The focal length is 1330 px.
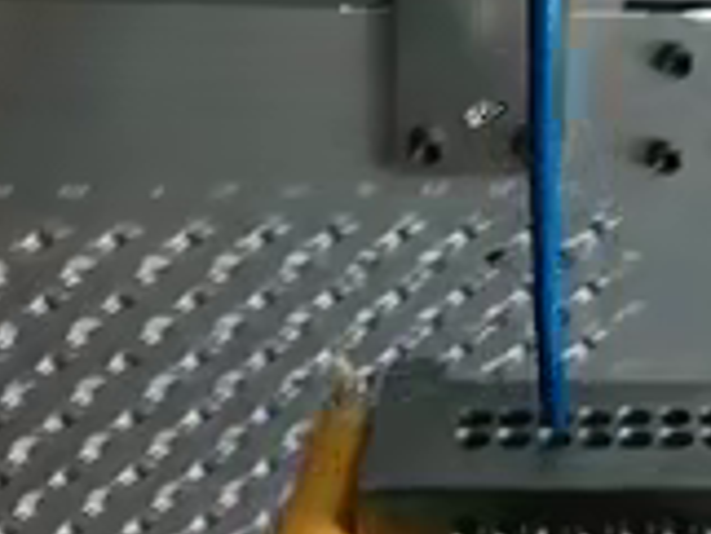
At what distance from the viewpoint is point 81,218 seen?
39.3cm

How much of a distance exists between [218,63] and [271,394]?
0.107 meters

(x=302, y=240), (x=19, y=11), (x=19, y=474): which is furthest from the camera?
(x=19, y=474)

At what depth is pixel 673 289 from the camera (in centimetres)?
41.0

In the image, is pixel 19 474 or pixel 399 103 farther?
pixel 19 474

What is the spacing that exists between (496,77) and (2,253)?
0.148 meters

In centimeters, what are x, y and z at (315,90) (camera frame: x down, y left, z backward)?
(-4.9, 1.1, -37.8)

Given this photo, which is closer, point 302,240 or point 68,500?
point 302,240

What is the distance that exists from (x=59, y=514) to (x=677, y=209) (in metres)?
0.215

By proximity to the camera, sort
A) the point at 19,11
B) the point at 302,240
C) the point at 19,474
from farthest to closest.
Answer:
the point at 19,474
the point at 302,240
the point at 19,11

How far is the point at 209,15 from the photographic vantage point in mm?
368

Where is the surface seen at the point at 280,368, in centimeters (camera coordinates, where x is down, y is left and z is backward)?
(3.1, 2.3, -41.7)

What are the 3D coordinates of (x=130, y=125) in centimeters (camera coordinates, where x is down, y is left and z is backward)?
(-3.9, 6.1, -38.1)

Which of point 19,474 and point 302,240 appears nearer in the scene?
point 302,240

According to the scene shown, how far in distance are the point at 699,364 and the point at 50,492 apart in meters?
0.208

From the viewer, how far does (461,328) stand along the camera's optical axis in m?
0.413

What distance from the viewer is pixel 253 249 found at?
40.0 cm

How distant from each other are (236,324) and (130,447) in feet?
0.173

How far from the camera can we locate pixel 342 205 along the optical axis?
39.4 cm

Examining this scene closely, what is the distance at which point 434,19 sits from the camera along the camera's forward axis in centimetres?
36.5

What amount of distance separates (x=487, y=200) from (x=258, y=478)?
0.391 ft

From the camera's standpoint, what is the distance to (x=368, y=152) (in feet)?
1.269

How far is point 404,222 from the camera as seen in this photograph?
0.397 metres
